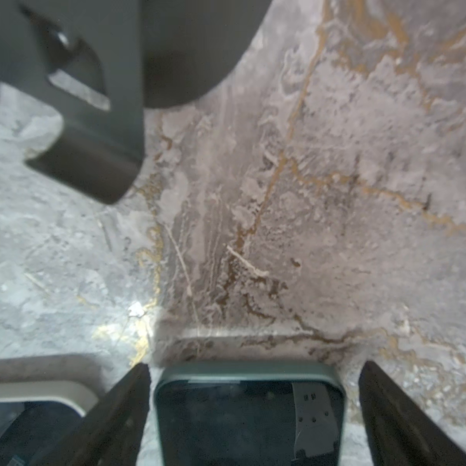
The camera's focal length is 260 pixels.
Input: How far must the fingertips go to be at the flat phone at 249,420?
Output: 17 millimetres.
